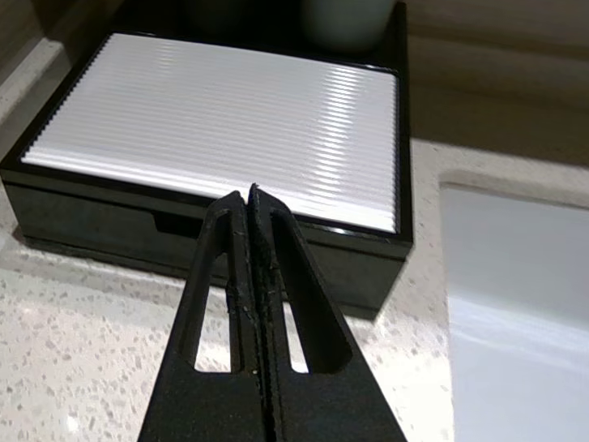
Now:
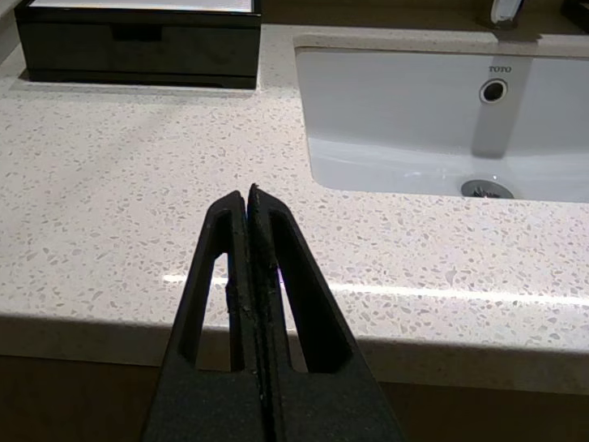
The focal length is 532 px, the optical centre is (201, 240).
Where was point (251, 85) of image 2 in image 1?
[370, 317]
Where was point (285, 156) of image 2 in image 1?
out of view
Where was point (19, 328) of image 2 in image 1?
out of view
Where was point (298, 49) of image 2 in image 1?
[444, 186]
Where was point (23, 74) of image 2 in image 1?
[16, 231]
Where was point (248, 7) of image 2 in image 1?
[390, 201]
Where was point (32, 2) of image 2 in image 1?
[29, 150]
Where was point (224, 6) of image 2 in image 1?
[347, 196]
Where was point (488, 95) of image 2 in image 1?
out of view
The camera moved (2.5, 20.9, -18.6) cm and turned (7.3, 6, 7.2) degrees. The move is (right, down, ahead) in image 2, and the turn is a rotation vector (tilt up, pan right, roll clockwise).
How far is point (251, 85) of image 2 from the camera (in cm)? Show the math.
Match in image 1: (370, 317)
Lens distortion: small
With the camera's turn undone = (370, 317) rotated by (-7.3, -6, -7.2) degrees = (326, 366)
Shift in y = 366 - 85 = 281 px
Pixels from centre = 366 - 240 = 126 px
Depth = (focal length * move down - pixels from centre * move ahead) / shift = (532 * 20.9 - 126 * (-18.6)) / 281 = (11118.8 - (-2343.6)) / 281 = 13462.4 / 281 = 47.9 cm
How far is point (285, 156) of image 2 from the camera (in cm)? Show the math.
Match in image 1: out of view, so can't triangulate
Depth by eye ≈ 40.2 cm
